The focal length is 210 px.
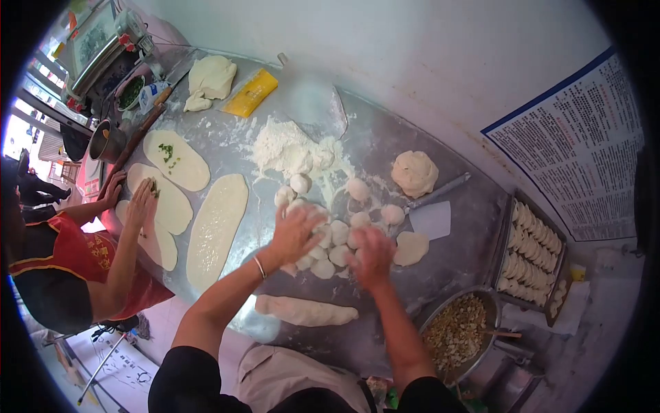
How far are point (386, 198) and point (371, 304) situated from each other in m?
0.30

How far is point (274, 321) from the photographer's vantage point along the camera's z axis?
50.6cm

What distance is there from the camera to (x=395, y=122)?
58.3 centimetres

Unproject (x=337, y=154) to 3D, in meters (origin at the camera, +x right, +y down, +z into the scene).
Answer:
(0.030, -0.127, 0.560)

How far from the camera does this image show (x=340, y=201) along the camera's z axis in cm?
55.2

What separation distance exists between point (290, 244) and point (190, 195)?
1.062 feet

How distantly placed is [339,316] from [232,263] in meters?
0.31

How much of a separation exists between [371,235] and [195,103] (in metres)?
0.62

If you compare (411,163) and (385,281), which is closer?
(385,281)

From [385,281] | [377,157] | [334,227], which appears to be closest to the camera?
[385,281]

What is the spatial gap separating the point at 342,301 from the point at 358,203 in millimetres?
265

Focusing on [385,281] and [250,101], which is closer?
[385,281]

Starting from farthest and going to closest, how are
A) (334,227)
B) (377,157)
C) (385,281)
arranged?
(377,157), (334,227), (385,281)

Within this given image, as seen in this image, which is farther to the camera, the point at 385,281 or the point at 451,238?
the point at 451,238

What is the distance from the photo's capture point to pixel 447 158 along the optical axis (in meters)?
0.60

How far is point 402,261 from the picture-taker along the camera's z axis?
53.7 centimetres

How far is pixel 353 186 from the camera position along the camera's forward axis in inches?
21.42

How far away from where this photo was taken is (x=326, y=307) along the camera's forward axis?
486 millimetres

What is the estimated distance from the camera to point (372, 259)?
45.2cm

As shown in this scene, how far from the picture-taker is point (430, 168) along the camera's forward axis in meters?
0.53

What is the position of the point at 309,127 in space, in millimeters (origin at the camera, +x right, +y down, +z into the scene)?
(-46, -201, 550)

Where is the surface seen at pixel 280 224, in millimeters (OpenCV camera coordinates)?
(-103, 51, 473)

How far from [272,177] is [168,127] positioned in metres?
0.40
